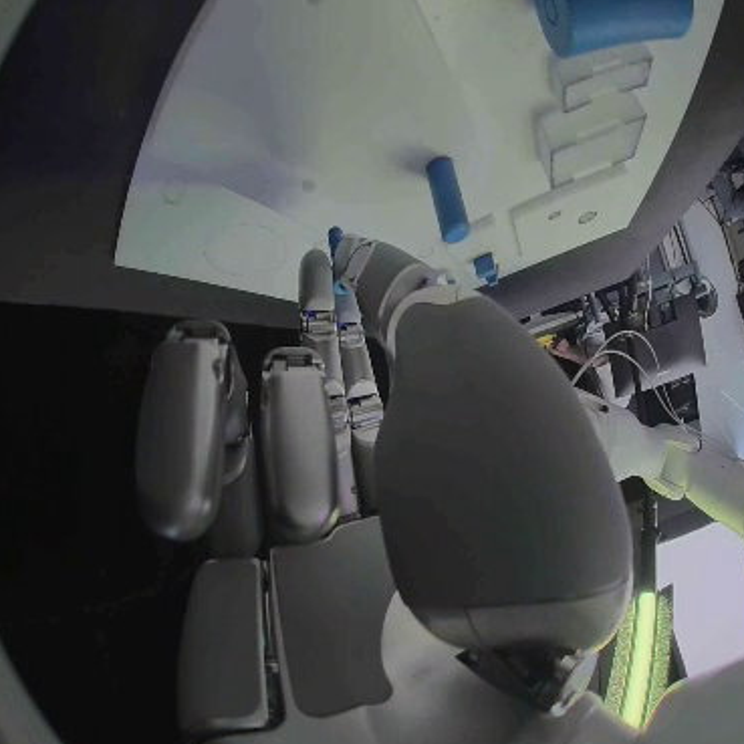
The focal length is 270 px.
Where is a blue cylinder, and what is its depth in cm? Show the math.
Location: (444, 182)
Edges: (437, 158), (458, 240)
Apparent size = √((458 - 437)² + (240 - 158)²) = 85 px
Physical size ≈ 4.5 cm
Depth = focal length · physical size / apparent size = 270 · 4.5 / 85 = 14.3 cm
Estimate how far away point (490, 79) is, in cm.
10.5
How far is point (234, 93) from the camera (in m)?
0.079
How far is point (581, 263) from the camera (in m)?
0.402
